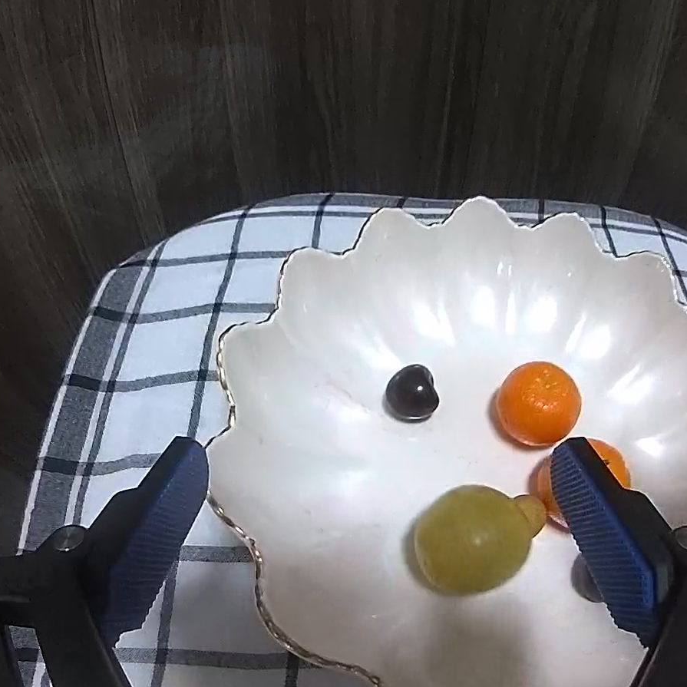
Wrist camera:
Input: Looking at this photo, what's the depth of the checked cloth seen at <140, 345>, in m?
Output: roughly 0.275 meters
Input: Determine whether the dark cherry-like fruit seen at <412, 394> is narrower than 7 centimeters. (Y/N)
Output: Y
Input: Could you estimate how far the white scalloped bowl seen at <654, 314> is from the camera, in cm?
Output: roughly 25.8 centimeters
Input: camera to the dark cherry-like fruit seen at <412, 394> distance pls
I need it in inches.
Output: roughly 9.3 inches
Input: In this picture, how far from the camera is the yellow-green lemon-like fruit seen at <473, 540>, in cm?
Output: roughly 16.4 centimeters
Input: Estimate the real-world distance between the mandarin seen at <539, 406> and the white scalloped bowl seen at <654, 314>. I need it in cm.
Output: roughly 11.0 centimeters
